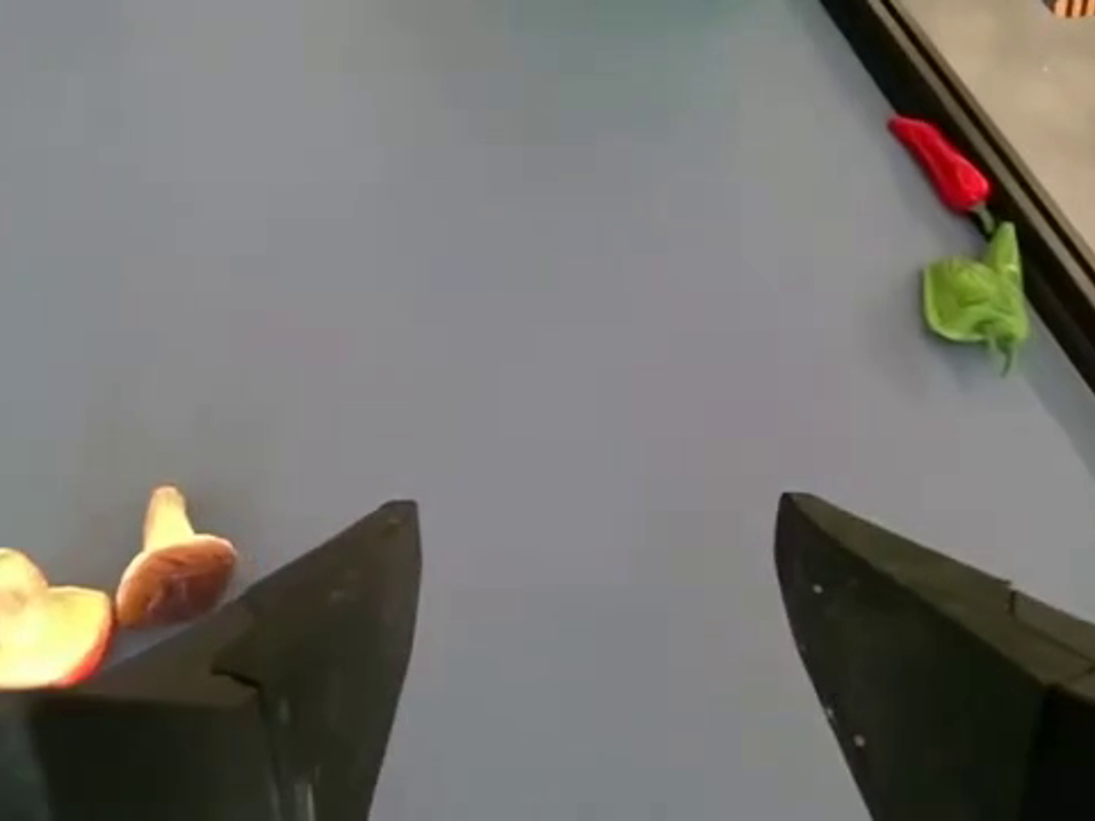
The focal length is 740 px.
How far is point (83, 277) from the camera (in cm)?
21.9
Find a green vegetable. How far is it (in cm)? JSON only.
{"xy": [975, 311], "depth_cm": 26.0}
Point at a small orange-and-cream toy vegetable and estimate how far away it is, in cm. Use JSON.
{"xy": [49, 619], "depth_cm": 16.3}
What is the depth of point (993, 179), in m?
0.300
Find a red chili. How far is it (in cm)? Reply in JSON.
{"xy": [961, 183], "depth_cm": 29.9}
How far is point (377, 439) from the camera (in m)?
0.214
